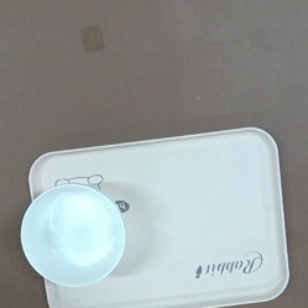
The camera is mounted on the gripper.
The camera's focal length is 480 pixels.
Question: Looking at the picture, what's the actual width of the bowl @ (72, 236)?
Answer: 0.120 m

